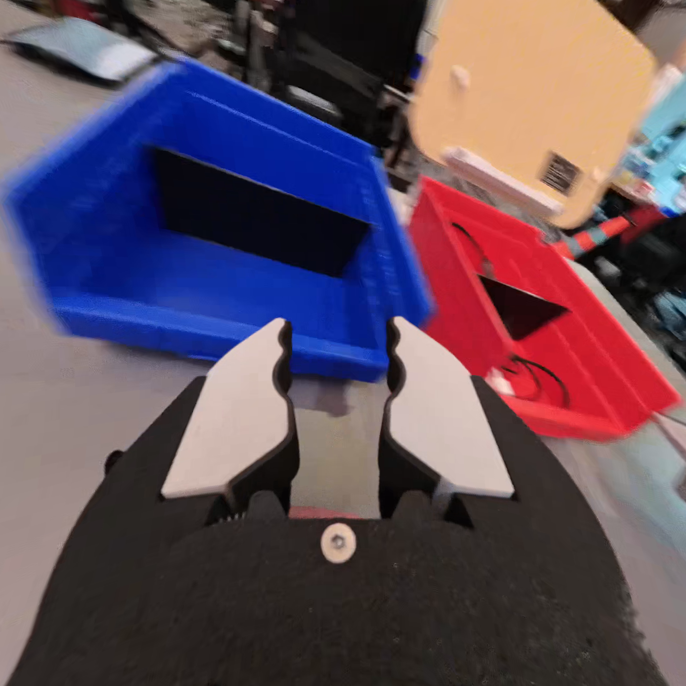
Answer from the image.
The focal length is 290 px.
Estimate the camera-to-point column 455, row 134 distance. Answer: approximately 386 mm
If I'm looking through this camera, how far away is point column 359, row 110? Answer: approximately 1462 mm
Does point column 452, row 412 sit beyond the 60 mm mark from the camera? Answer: yes
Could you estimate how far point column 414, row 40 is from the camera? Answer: approximately 1264 mm
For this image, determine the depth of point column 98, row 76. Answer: approximately 382 mm
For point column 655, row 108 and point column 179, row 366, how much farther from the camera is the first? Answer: approximately 4125 mm
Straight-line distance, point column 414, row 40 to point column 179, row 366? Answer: approximately 1766 mm
